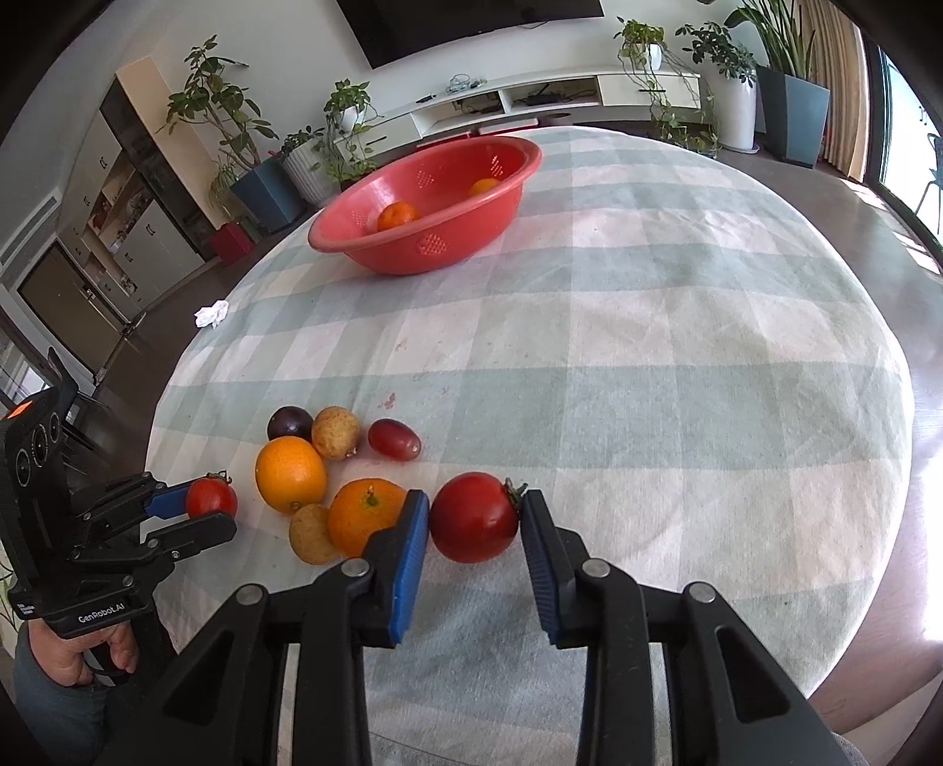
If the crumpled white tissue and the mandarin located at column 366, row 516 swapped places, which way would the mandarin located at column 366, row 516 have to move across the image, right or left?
left
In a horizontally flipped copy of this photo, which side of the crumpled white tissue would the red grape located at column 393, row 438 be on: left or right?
left
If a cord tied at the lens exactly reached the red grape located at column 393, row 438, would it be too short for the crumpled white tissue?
yes
